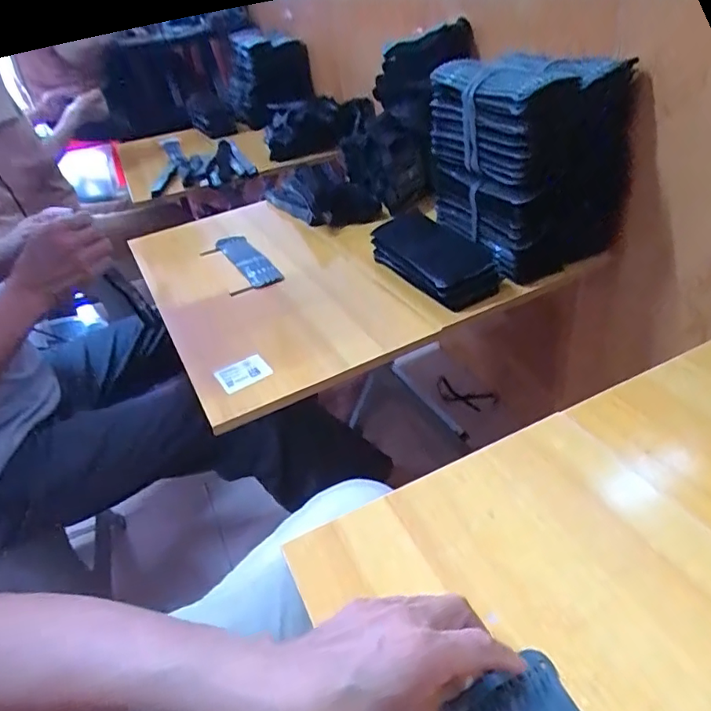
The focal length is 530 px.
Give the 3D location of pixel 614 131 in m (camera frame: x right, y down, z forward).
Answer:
(0.324, -0.280, 0.662)

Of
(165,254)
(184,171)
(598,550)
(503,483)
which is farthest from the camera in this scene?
(184,171)

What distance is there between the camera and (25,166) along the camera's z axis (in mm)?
1103

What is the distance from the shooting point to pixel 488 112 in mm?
688

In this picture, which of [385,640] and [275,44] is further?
[275,44]

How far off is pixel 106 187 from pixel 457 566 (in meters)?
1.865

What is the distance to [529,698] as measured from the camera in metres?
0.329

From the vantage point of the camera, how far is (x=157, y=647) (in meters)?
0.310

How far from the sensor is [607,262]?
2.563ft

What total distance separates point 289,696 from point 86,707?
12.0 centimetres

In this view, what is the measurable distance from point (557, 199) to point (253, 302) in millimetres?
455

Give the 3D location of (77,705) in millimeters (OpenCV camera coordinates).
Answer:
(-157, 198, 299)

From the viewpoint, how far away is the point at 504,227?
72.8 centimetres

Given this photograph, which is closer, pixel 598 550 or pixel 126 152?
pixel 598 550

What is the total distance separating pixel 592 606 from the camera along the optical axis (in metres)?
0.378

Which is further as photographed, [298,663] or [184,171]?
[184,171]

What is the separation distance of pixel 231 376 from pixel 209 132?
116.8 cm

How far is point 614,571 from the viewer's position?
39.9 cm

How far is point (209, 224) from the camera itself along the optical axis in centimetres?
103.2

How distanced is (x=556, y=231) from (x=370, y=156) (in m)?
0.413

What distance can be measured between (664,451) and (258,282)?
60.7 centimetres

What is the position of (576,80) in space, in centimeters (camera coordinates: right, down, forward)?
(25.8, -32.1, 61.9)

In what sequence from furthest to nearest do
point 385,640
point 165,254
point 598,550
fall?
1. point 165,254
2. point 598,550
3. point 385,640
